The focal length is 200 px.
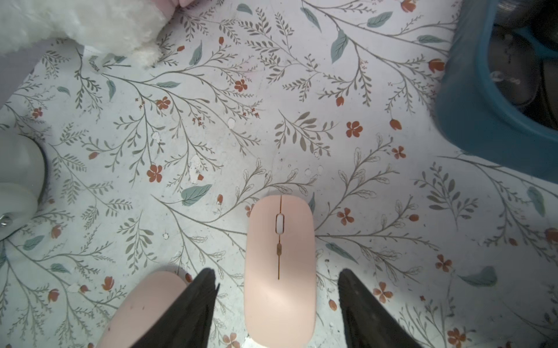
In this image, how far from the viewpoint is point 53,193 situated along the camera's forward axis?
21.3 cm

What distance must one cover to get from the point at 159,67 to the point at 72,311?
25.2 cm

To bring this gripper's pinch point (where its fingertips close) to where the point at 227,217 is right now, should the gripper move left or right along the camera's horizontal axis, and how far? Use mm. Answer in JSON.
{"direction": "left", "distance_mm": 48}

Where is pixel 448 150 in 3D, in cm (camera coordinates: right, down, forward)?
(16.0, -1.8, 18.2)

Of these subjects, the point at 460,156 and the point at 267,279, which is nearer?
the point at 267,279

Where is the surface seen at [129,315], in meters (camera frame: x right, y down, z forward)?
(-0.113, 0.104, 0.150)

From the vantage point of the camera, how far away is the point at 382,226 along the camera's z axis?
17.3 cm

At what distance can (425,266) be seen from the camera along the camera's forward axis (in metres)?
0.163

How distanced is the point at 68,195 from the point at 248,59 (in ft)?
0.790

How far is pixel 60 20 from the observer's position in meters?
0.162

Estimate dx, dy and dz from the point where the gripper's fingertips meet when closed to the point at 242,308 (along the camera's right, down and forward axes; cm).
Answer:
(-3.0, 6.2, 7.5)

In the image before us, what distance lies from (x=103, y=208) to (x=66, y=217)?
0.041 m

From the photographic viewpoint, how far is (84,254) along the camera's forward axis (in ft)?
0.643

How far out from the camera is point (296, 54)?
0.220 meters

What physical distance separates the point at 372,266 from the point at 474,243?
8.6 centimetres

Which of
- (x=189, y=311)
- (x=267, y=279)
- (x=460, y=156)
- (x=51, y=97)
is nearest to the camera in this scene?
(x=189, y=311)

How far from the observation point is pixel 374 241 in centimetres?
17.1

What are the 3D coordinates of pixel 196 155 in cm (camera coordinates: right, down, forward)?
(-8.5, -1.6, 20.6)

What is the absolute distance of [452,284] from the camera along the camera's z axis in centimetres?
15.9

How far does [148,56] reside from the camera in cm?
22.0

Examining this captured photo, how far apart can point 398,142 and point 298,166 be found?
9.8 centimetres

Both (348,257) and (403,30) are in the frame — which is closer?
(348,257)

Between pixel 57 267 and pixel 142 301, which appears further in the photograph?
pixel 57 267

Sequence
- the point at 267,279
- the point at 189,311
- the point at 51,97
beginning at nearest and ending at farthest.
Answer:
the point at 189,311 < the point at 267,279 < the point at 51,97

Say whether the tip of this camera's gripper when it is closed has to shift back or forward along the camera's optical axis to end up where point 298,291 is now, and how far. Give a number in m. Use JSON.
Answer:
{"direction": "forward", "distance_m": 0.044}

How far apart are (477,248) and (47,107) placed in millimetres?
473

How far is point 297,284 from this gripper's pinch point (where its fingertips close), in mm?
53
